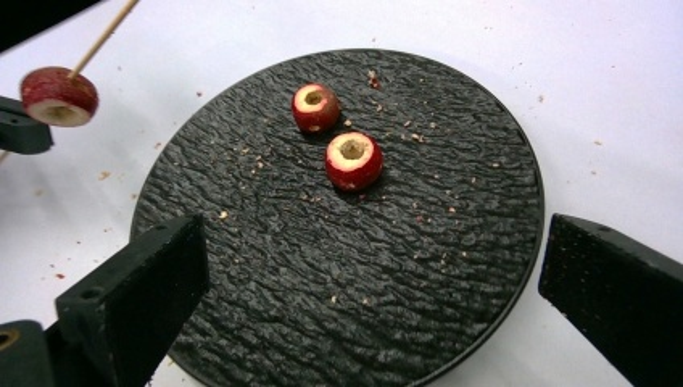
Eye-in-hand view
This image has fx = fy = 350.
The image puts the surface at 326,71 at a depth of twenty-three centimetres.
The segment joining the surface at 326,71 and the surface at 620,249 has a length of twenty centimetres.
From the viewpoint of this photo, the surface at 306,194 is nineteen centimetres away.
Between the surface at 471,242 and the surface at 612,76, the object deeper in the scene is the surface at 612,76.
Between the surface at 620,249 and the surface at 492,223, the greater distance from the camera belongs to the surface at 492,223.
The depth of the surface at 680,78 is twenty centimetres.
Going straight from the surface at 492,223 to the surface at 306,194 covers ten centimetres.
